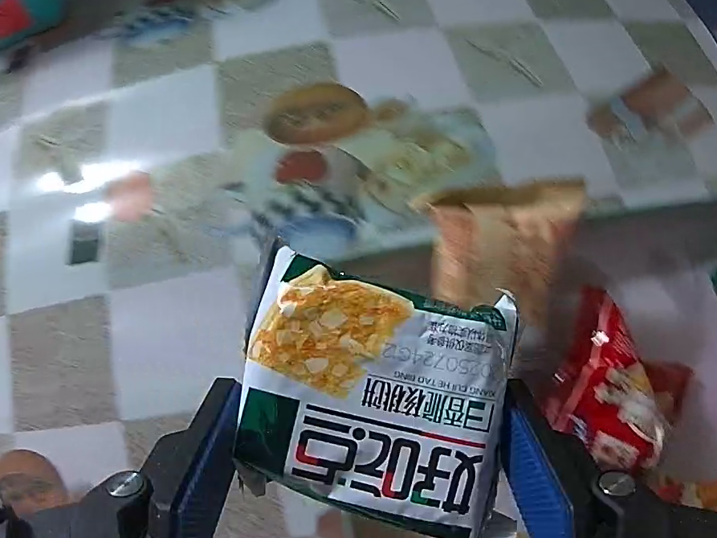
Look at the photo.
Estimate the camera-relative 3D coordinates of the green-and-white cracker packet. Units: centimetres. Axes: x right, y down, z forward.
(0.2, 2.7, 10.0)
